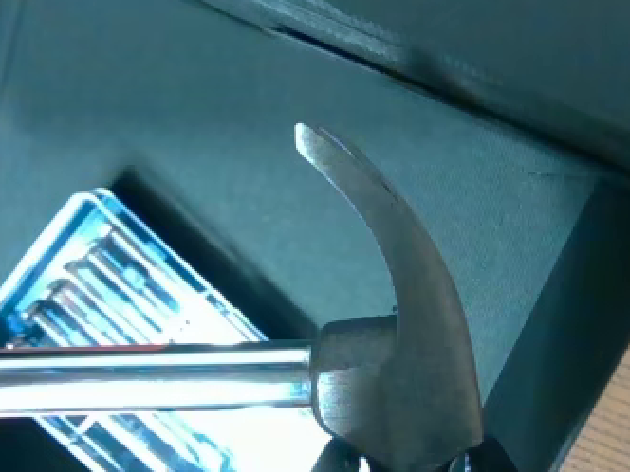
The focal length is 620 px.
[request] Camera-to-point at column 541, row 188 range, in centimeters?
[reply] 16.8
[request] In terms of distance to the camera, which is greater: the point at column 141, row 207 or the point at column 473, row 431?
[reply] point at column 141, row 207
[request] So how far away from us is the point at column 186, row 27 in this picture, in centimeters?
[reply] 18.5
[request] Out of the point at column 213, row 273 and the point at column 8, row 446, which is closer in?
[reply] point at column 213, row 273
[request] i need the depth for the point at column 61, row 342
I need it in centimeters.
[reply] 21.3
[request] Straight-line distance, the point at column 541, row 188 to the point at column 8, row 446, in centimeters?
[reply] 20.0
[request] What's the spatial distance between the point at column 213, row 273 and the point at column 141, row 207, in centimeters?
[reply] 3.0
